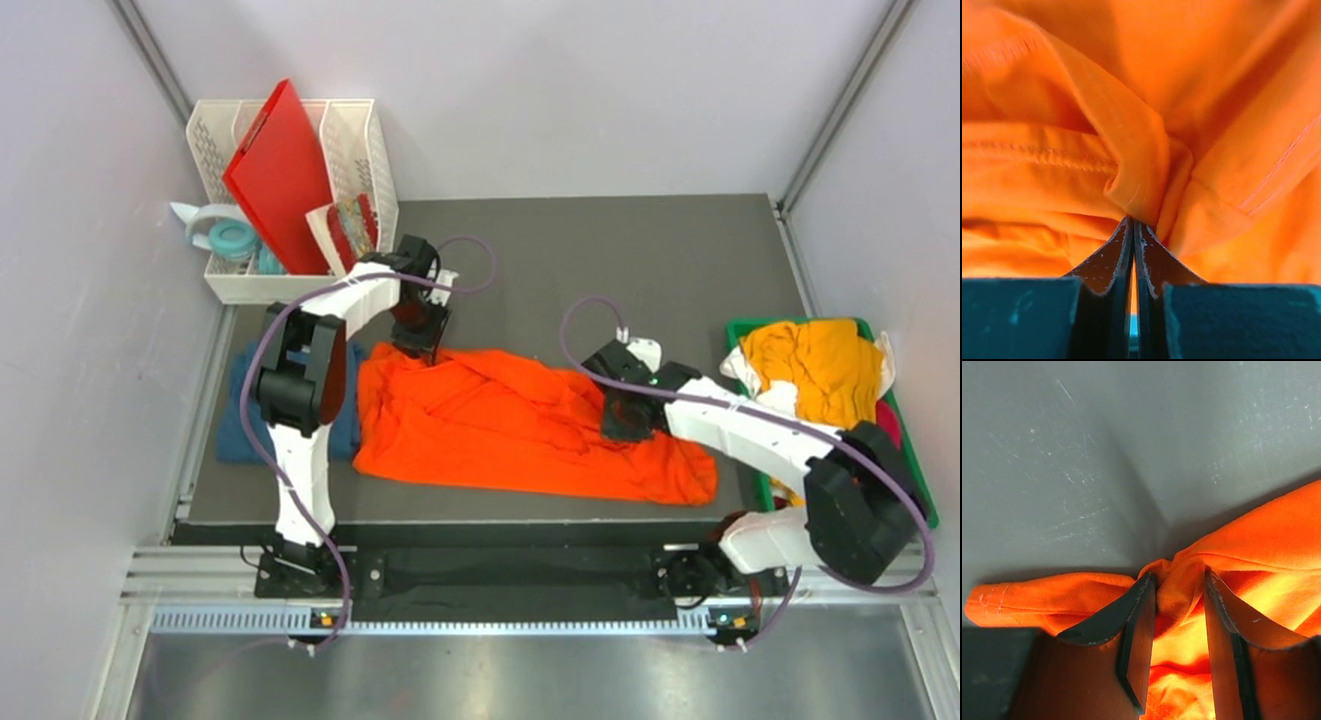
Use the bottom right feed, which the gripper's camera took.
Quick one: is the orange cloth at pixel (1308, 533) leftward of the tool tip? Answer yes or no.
no
